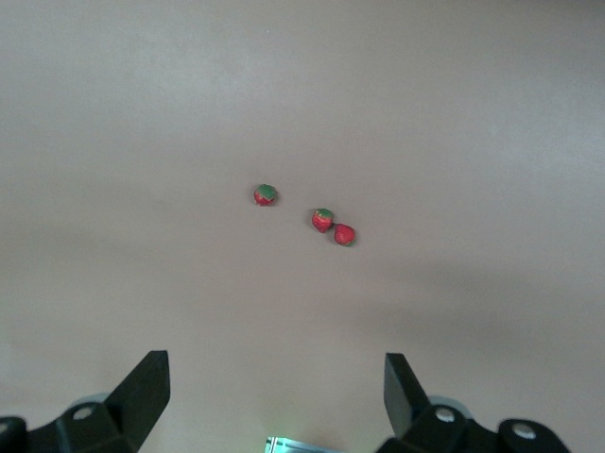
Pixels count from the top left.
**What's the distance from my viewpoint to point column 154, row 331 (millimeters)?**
Approximately 645 mm.

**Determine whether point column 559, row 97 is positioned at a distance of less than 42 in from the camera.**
Yes

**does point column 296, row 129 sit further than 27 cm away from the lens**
Yes

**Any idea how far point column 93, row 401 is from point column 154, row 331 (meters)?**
Roughly 0.571 m.

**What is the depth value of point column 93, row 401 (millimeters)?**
I'd say 123 mm.

